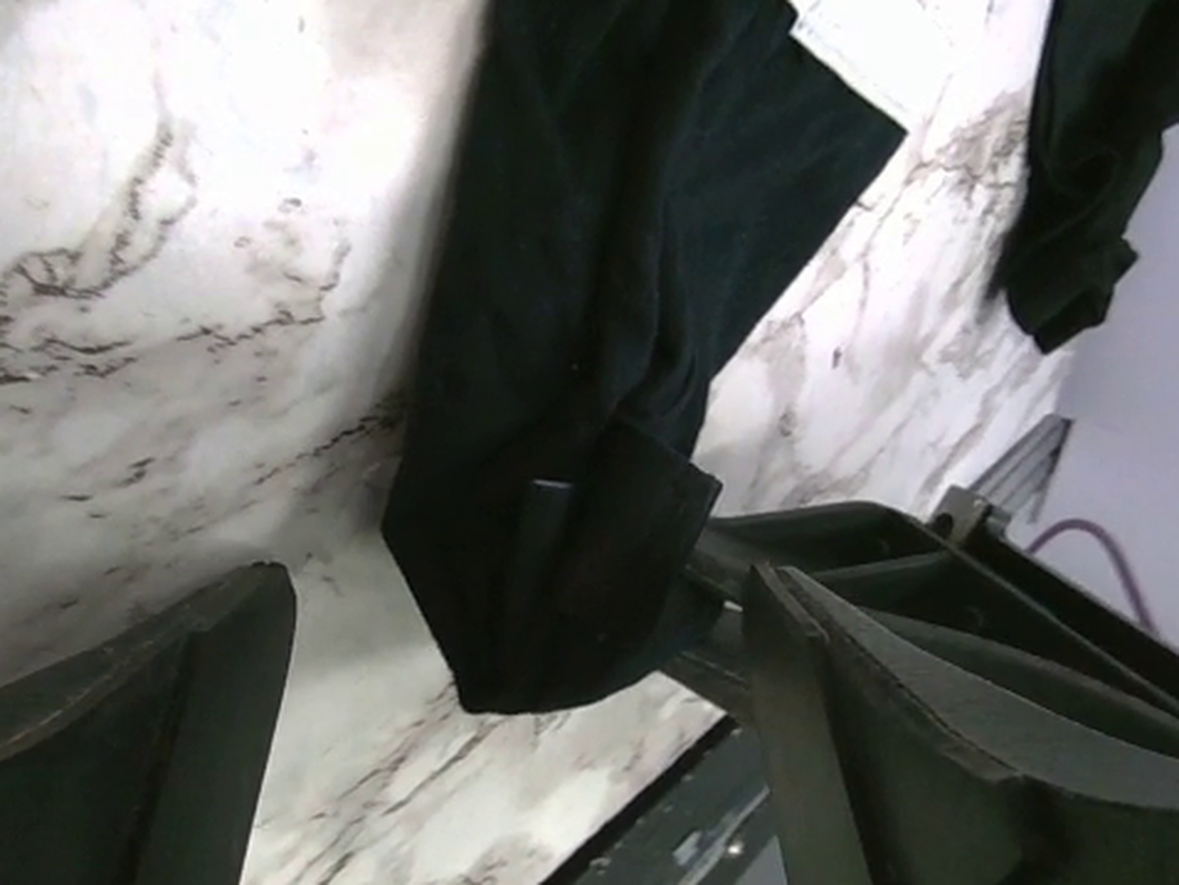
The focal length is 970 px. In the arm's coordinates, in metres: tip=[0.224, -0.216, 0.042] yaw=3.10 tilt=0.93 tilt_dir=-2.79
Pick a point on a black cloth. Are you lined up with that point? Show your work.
Black cloth: at (1158, 3)
Spot straight below the gripper: (480, 571)
Offset right in the image: about 0.417 m
Offset up in the image: about 0.047 m
Image right, in the arm's axes = (cos(yaw), sin(yaw)) = (cos(3.10), sin(3.10)) = (-0.999, 0.042)
Image up, in the arm's axes = (-sin(yaw), cos(yaw)) = (-0.042, -0.999)
Move = offset right * image right + offset up * image up = 0.417 * (-0.999, 0.042) + 0.047 * (-0.042, -0.999) = (-0.419, -0.029) m
New position = tip + move = (0.224, -0.216) + (-0.419, -0.029) = (-0.195, -0.245) m
Distance to move = sqrt((-0.419)^2 + (-0.029)^2) = 0.420 m
Lined up (within 0.02 m)? 0.420 >= 0.02, so no
